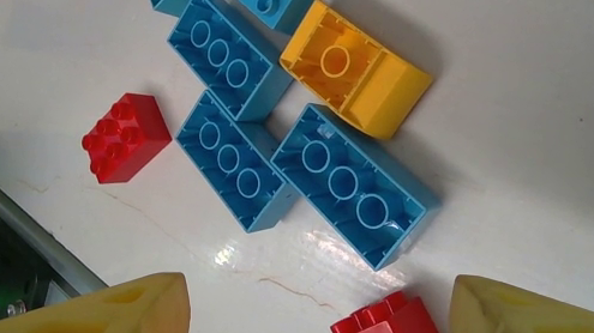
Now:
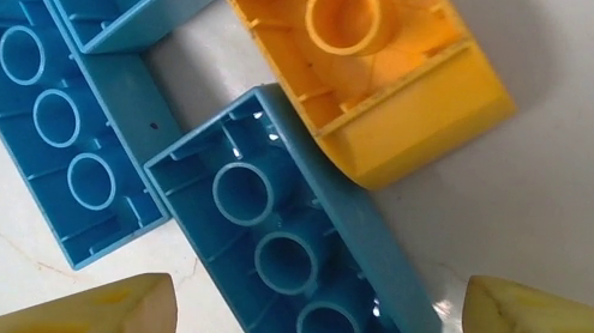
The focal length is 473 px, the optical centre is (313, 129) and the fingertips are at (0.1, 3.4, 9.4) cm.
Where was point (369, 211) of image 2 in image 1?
[379, 150]
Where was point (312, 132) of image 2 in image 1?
[335, 112]
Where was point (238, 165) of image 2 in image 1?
[311, 143]
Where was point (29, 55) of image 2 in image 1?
[212, 136]
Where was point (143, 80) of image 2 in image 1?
[264, 134]
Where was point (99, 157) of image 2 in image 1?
[250, 169]
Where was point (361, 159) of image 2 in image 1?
[362, 118]
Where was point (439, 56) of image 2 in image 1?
[374, 59]
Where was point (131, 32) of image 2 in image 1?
[254, 107]
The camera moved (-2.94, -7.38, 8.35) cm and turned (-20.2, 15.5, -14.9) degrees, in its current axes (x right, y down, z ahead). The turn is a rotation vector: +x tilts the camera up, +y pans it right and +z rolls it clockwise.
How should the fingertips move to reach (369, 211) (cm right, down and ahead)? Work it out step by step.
In image 1: (379, 150)
Lens distortion: small
Without the rotation = (379, 150) rotated by (20.2, -15.5, 14.9) degrees = (265, -20)
Parallax in y = -20 - 211 = -231 px
Pixels from centre = -20 - 129 = -149 px
Depth = (focal length · move down - pixels from centre · move ahead) / parallax = (473 · (-7.38) - (-149) · 8.35) / (-231) = (-3490.74 - (-1244.15)) / (-231) = -2246.59 / (-231) = 9.7 cm
Right of the camera = (x - centre x) · depth / focal length = (369 - 313) · 9.7 / 473 = 1.1 cm
Down from the camera = (y - centre y) · depth / focal length = (211 - 129) · 9.7 / 473 = 1.7 cm
From the fingertips = (right, down, depth) - fingertips = (1.1, 1.7, 9.7) - (0.1, 3.4, 9.4) = (1.0, -1.7, 0.3) cm
Between the fingers? maybe
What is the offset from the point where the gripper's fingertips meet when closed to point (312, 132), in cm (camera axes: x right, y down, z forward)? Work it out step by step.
In image 1: (335, 112)
Lens distortion: small
Without the rotation = (335, 112) rotated by (20.2, -15.5, 14.9) degrees = (230, -77)
Parallax in y = -77 - 132 = -209 px
Pixels from centre = -77 - 129 = -206 px
Depth = (focal length · move down - pixels from centre · move ahead) / parallax = (473 · (-7.38) - (-206) · 8.35) / (-209) = (-3490.74 - (-1720.1)) / (-209) = -1770.64 / (-209) = 8.5 cm
Right of the camera = (x - centre x) · depth / focal length = (312 - 313) · 8.5 / 473 = 0.0 cm
Down from the camera = (y - centre y) · depth / focal length = (132 - 129) · 8.5 / 473 = 0.1 cm
From the fingertips = (right, down, depth) - fingertips = (0.0, 0.1, 8.5) - (0.1, 3.4, 9.4) = (-0.1, -3.3, -0.9) cm
Between the fingers? no
